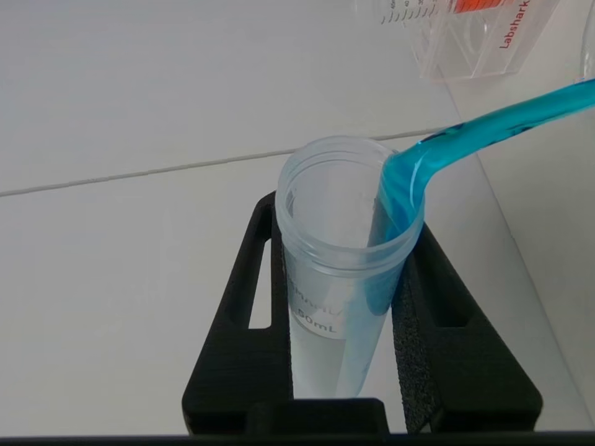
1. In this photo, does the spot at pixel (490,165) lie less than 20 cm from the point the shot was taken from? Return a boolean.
false
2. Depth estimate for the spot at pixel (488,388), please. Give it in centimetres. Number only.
6.6
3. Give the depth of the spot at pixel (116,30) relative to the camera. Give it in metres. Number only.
0.497
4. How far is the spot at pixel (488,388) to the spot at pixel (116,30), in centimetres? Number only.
56.9
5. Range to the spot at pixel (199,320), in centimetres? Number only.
34.1
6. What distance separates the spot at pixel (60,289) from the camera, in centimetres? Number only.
35.9
